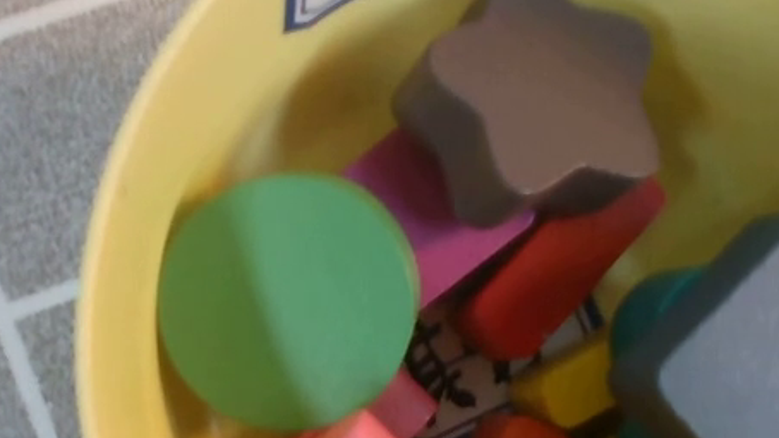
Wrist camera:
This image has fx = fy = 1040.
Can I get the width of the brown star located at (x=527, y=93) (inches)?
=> 1.3 inches
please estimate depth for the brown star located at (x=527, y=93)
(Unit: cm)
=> 13.3 centimeters
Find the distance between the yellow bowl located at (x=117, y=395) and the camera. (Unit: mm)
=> 117 millimeters
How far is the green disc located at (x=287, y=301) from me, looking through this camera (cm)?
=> 13.1 centimeters
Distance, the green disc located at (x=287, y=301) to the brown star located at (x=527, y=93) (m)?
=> 0.040 meters
